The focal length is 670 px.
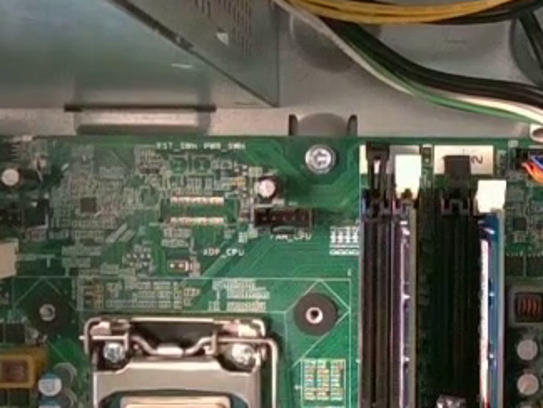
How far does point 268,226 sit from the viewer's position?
0.18 metres

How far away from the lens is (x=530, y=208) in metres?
0.18

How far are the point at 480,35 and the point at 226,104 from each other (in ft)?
0.25

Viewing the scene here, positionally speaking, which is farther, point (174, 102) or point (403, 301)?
point (174, 102)

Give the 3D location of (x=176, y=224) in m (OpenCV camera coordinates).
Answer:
(-0.026, 0.006, 0.191)

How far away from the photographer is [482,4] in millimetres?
148

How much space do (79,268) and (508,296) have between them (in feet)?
0.39

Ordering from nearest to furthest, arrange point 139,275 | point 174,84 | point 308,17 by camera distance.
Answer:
1. point 174,84
2. point 308,17
3. point 139,275

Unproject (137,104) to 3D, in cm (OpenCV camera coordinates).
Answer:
(-3.6, -2.7, 18.9)

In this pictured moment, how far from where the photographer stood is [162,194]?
0.628ft

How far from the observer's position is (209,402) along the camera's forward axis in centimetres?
18.6

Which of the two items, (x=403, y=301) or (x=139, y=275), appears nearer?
(x=403, y=301)

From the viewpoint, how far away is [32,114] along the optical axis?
20.1 cm

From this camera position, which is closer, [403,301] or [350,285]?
[403,301]

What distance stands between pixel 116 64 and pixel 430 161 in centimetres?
8.4

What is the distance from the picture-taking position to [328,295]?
185 millimetres

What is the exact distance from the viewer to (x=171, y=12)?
95mm

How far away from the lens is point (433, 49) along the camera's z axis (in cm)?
18.5

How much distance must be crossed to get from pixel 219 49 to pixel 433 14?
2.29 inches

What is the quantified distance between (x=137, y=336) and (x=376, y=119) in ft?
0.29

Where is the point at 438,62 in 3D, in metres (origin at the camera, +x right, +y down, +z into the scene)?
(0.048, -0.041, 0.185)

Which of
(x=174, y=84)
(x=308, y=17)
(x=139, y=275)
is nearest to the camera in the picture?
(x=174, y=84)

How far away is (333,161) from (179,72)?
0.217ft
